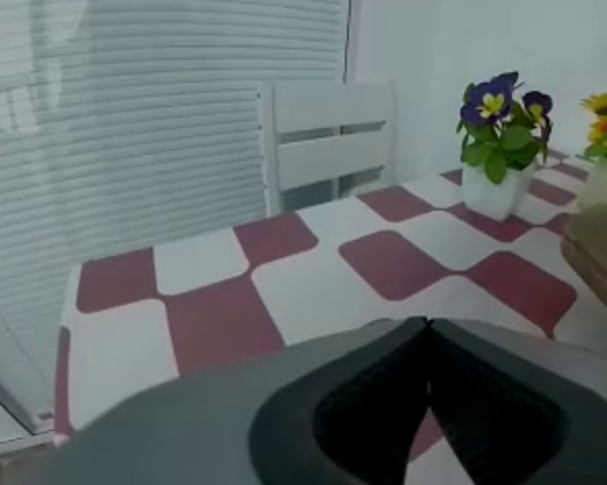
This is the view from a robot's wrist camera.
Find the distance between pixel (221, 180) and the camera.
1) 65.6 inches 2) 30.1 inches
2) 30.1 inches
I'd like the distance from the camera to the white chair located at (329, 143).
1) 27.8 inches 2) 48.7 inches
1) 27.8 inches
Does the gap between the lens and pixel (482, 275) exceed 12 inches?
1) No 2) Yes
1) No
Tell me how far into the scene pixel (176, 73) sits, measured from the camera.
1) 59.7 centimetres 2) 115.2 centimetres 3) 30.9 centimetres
1) 59.7 centimetres
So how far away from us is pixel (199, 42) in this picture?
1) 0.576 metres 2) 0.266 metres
1) 0.576 metres
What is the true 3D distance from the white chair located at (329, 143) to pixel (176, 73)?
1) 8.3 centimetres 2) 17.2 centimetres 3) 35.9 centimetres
3) 35.9 centimetres
